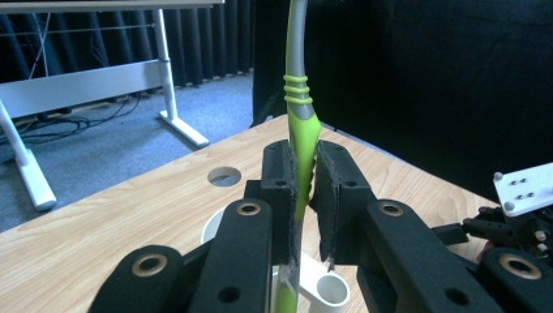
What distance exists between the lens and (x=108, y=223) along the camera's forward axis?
1.104 feet

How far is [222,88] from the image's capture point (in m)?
2.362

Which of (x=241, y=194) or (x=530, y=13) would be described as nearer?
(x=241, y=194)

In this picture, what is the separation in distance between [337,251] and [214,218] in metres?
0.161

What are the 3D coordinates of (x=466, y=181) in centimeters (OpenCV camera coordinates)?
(76.4, 10.2, 113.2)

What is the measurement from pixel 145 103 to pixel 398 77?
167.8 centimetres

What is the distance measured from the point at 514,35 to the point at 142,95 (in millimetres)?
2159

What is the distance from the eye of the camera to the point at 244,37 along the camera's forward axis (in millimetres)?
2539

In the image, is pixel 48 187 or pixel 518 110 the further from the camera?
pixel 48 187

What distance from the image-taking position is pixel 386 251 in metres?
0.061

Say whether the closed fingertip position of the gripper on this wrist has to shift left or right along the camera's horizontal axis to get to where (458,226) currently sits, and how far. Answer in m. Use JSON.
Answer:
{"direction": "right", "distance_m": 0.197}

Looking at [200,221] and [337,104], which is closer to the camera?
[200,221]

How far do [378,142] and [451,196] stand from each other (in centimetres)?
93.3

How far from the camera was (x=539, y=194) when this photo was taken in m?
0.222

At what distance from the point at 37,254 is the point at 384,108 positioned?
1240mm

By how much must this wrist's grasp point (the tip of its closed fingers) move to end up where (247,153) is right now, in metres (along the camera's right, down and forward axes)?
(-0.060, -0.013, 0.370)

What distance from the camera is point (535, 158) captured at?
0.958 metres

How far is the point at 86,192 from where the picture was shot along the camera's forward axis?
1242 millimetres

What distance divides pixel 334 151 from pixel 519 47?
1.148 meters

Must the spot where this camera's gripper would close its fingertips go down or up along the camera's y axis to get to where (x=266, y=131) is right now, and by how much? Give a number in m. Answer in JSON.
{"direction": "up", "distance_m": 0.057}

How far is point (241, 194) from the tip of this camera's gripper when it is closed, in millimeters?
292

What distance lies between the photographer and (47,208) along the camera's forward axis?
1.158 meters

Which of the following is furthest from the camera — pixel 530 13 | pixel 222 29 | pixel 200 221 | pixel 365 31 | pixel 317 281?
pixel 222 29

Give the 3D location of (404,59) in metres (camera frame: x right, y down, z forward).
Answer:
(0.510, -0.387, 1.119)

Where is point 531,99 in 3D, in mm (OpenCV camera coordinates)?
(833, -186, 918)

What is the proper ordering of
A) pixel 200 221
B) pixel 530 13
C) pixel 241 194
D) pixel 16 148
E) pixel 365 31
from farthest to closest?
pixel 16 148, pixel 365 31, pixel 530 13, pixel 241 194, pixel 200 221

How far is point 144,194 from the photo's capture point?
15.03 inches
